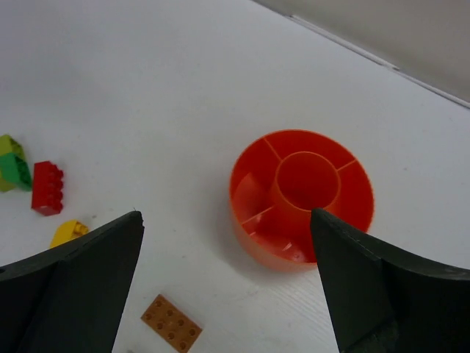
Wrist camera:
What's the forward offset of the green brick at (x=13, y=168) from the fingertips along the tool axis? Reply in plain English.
The approach-axis offset between the TCP and the green brick at (x=13, y=168) is 0.164 m.

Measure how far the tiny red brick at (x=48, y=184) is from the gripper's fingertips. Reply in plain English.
Measured from the fingertips, the tiny red brick at (x=48, y=184) is 0.313 m away.

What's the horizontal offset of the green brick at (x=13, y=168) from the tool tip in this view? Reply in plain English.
The arm's lateral step to align the jaws with the green brick at (x=13, y=168) is 0.278 m to the left.

